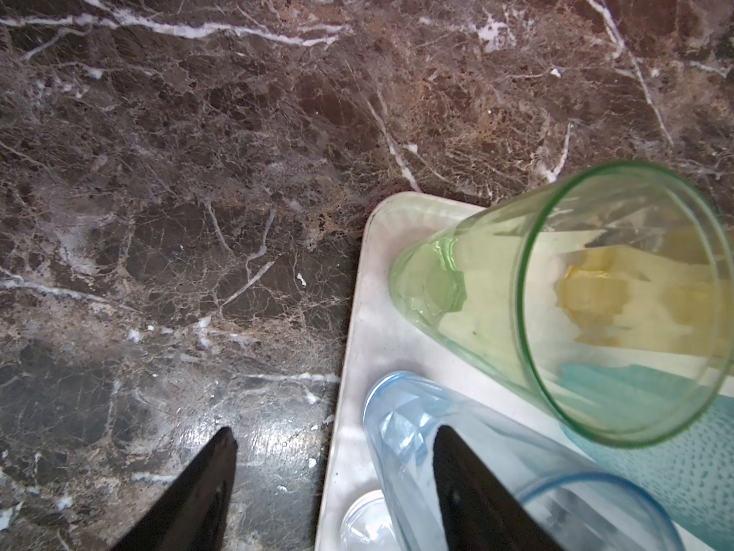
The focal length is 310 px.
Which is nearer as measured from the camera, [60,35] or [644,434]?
[644,434]

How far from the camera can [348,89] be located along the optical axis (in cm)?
22.6

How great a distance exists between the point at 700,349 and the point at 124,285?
28.0 cm

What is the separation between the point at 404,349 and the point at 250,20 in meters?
0.247

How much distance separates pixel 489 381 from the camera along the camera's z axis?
0.838 ft

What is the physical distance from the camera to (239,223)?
0.207m

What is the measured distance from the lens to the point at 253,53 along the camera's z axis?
0.682 feet

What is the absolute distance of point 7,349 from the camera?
0.558 ft

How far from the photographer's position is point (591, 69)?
0.282 m

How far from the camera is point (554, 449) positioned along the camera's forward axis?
0.117m

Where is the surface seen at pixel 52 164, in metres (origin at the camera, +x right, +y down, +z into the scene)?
(-0.202, -0.066, 0.175)

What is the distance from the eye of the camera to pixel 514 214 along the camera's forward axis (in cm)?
10.8

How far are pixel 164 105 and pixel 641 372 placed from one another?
0.932 ft

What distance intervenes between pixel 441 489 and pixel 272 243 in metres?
0.168

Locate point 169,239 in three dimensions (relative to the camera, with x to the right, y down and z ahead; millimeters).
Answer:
(-134, -22, 195)

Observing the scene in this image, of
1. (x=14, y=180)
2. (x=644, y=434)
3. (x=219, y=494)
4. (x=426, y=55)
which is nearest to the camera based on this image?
(x=219, y=494)

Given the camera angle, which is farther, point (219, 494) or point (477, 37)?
point (477, 37)

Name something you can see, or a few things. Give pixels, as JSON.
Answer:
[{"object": "pale blue glass", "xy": [415, 430]}]
